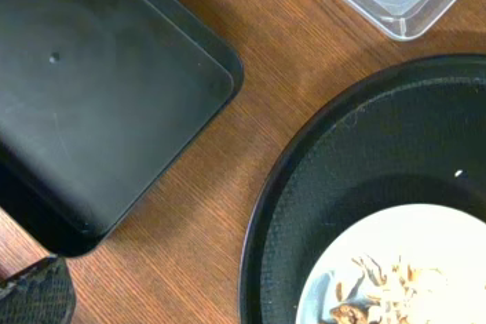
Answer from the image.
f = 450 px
<question>To set a sponge in the opposite half of the image from the shallow black bin at 44,77, should the robot put it in the right or left half?</question>
<answer>Right.</answer>
<question>Where should a highlight box go to cover the shallow black bin at 44,77, right or left?</question>
<answer>Left.</answer>
